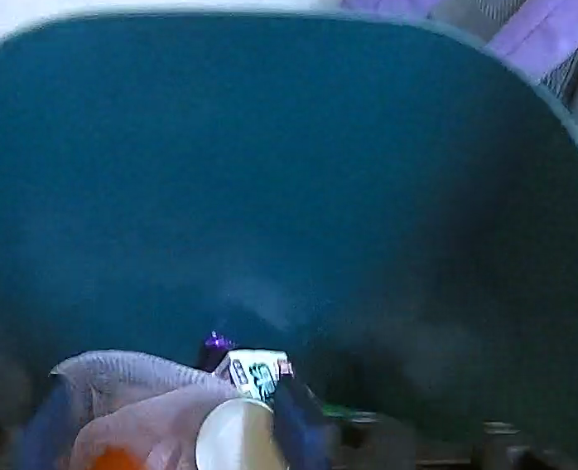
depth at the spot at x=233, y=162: 28.2 cm.
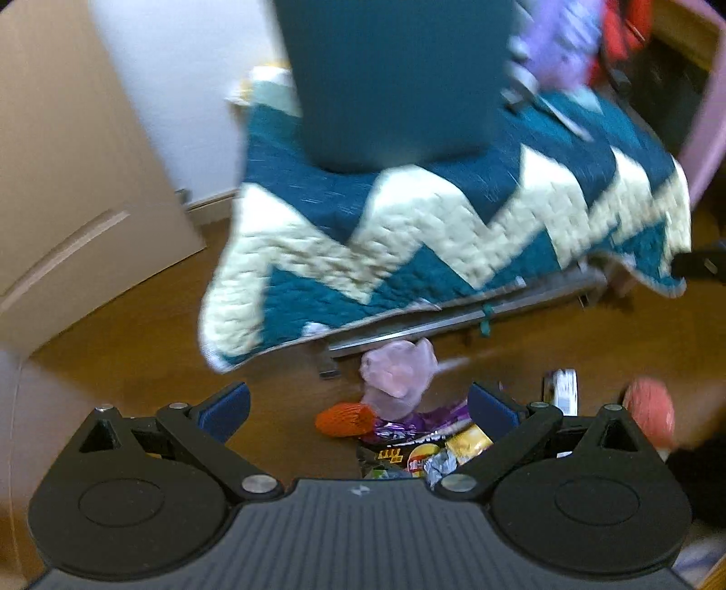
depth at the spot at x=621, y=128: 34.9 cm.
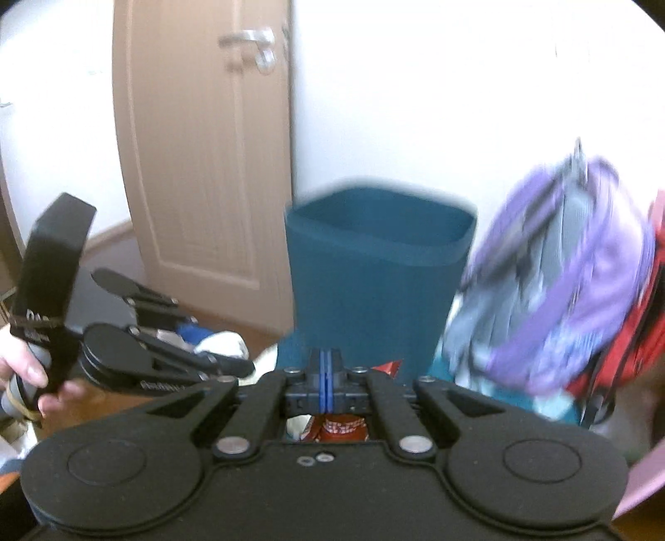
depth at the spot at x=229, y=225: 94.8 cm.
